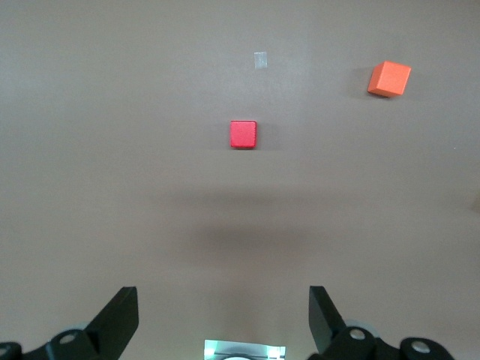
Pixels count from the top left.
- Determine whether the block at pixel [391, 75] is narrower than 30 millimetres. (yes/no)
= No.
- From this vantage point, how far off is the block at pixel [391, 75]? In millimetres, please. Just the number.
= 523
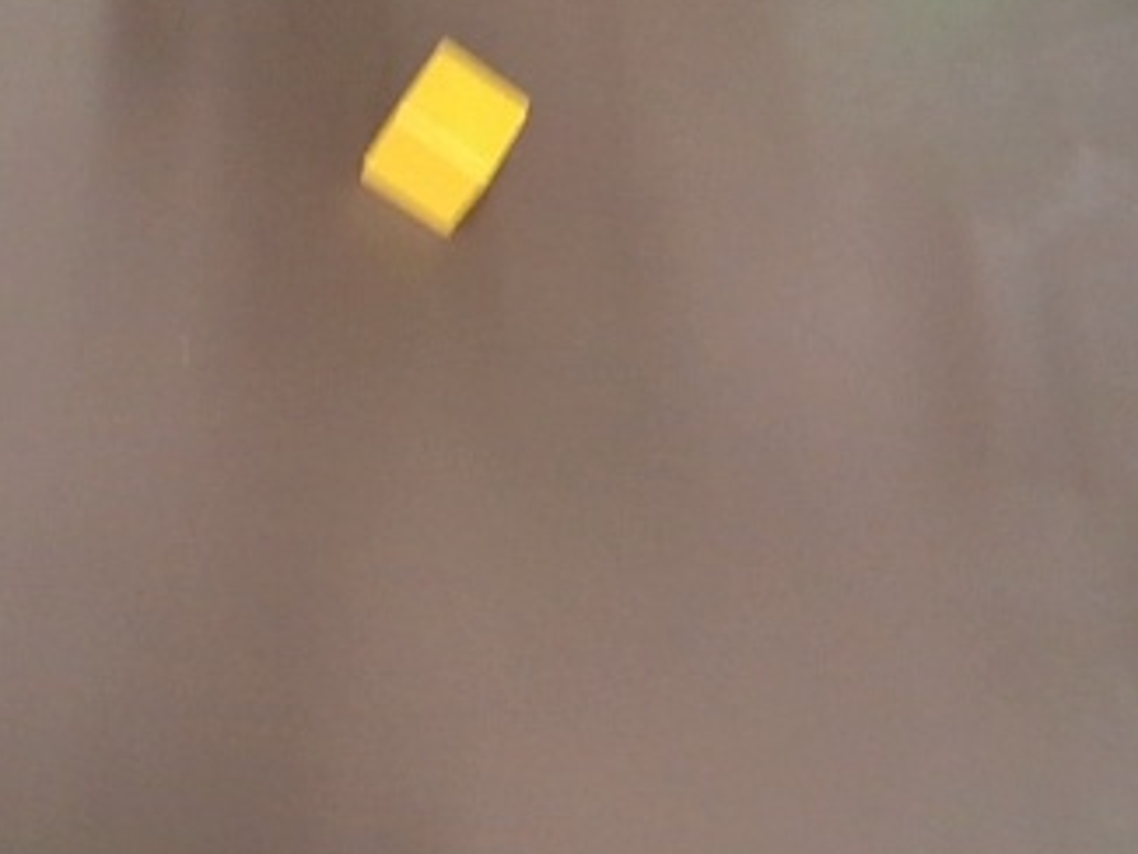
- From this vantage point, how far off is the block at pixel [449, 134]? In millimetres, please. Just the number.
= 594
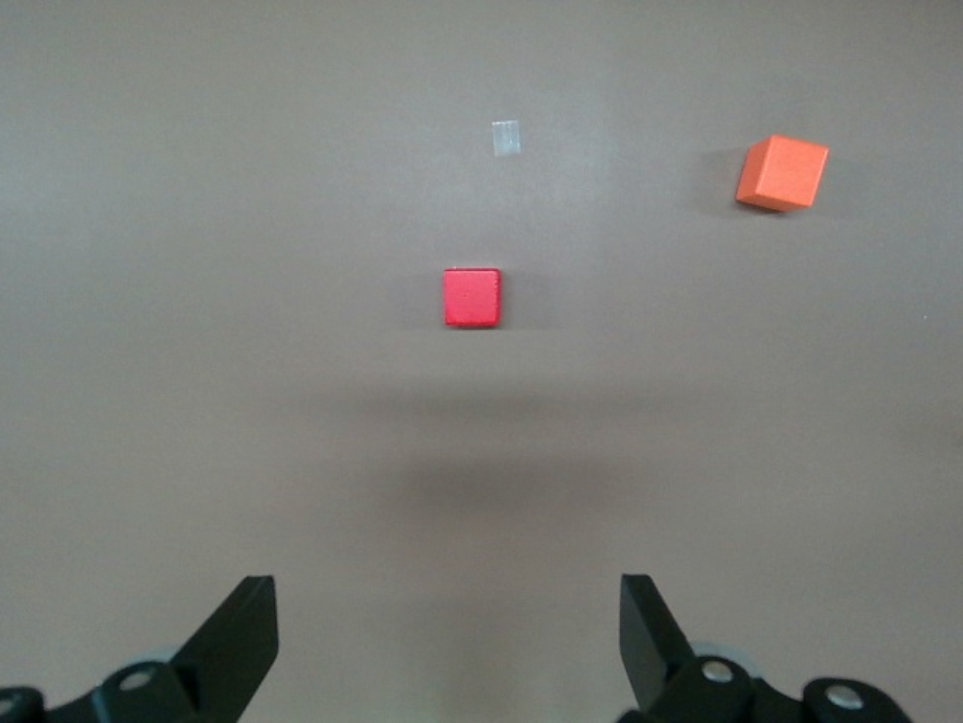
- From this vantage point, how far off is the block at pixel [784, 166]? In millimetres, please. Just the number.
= 490
